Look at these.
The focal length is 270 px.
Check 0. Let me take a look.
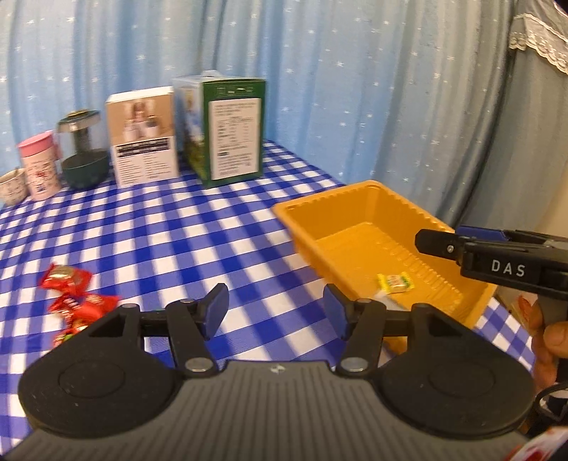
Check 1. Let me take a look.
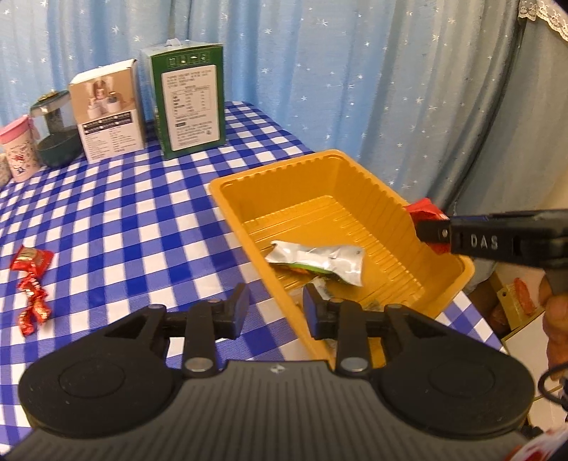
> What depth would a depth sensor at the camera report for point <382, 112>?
0.854 m
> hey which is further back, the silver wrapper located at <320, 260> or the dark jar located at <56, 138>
the dark jar
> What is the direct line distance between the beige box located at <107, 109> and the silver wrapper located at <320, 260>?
0.469 m
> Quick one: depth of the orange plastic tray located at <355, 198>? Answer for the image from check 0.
0.409 m
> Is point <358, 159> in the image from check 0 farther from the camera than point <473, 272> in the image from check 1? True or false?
true
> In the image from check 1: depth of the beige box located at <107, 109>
0.399 m
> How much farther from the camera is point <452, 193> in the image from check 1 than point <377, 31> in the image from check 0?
0.393 m
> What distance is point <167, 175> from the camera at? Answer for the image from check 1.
0.417 m
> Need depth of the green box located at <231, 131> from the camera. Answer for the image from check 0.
0.449 m
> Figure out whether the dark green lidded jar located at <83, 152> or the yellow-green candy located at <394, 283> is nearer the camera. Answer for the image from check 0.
the yellow-green candy
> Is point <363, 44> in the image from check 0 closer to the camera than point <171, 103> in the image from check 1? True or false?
false
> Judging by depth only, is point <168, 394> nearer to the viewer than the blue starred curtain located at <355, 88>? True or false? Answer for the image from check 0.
true
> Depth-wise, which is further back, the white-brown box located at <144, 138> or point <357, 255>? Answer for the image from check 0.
the white-brown box located at <144, 138>
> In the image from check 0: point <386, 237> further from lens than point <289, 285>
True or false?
true
